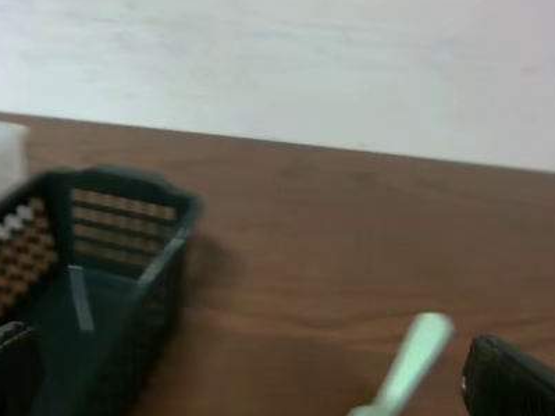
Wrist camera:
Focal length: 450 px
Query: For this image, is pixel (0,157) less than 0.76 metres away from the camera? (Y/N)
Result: Y
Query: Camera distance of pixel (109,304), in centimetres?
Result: about 33.2 centimetres
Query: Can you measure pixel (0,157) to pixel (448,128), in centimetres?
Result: about 51.4 centimetres
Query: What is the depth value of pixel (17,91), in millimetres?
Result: about 597 millimetres
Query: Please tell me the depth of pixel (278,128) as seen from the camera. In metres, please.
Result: about 0.609 metres
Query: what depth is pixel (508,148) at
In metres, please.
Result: about 0.609 metres
